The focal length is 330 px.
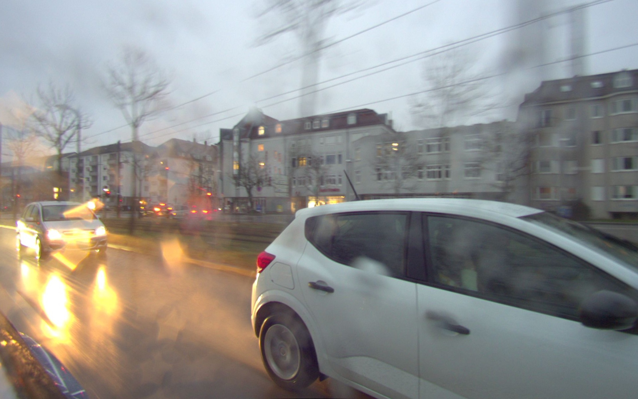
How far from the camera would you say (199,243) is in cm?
1112

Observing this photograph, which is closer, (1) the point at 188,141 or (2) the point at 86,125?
(2) the point at 86,125

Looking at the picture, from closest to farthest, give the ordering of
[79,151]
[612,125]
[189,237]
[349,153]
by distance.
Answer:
[189,237] < [79,151] < [612,125] < [349,153]

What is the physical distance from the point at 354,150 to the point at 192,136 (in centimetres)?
2745

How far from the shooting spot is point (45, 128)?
18868 mm

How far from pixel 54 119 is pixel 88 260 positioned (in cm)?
1493

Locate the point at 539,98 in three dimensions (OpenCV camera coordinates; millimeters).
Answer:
(2813, -1216, 4146)

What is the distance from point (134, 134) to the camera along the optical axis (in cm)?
1323

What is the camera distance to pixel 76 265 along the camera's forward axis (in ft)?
27.4

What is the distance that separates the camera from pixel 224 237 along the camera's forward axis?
14.0m

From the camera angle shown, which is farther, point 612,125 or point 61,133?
point 612,125

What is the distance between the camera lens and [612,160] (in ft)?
113

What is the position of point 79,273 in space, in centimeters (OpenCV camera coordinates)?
(-726, 226, 1027)

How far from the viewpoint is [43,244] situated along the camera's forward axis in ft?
32.1

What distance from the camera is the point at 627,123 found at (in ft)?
110

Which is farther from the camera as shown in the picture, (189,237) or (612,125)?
(612,125)

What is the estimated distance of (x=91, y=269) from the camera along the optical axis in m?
10.3

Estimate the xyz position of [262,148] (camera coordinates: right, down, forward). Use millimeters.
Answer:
(-10151, -9520, 64906)

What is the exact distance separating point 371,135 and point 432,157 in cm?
1223

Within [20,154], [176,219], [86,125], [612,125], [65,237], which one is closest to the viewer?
[65,237]

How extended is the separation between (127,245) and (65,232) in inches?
68.0

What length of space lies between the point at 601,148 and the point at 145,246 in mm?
44143

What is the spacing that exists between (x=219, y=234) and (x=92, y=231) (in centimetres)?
586
